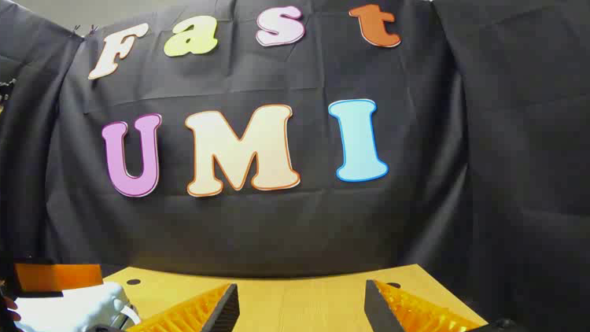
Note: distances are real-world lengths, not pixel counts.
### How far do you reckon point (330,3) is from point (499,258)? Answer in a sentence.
The Euclidean distance from point (330,3) to point (499,258) measures 1.341 m.

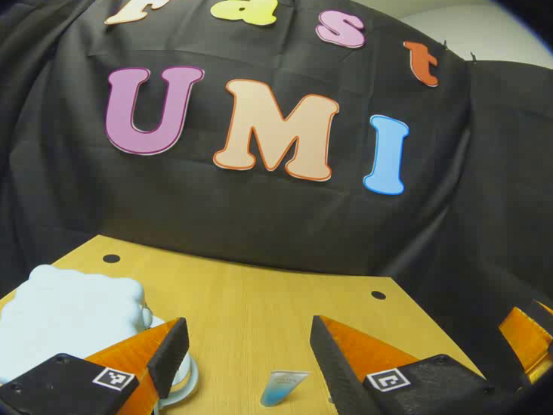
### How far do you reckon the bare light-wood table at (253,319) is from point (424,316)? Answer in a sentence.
The Euclidean distance from the bare light-wood table at (253,319) to point (424,316) measures 0.564 m.

